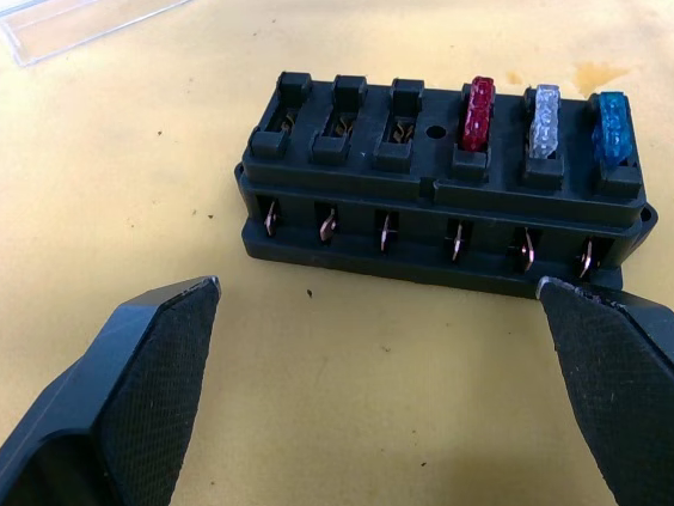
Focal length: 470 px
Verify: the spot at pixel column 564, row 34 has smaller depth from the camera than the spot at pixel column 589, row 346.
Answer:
No.
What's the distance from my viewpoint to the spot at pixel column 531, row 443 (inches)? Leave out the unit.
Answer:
3.8
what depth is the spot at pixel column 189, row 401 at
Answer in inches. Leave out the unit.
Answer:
3.2
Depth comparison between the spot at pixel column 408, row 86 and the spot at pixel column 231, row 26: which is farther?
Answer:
spot at pixel column 231, row 26
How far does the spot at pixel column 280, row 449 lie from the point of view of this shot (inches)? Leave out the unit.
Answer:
4.0
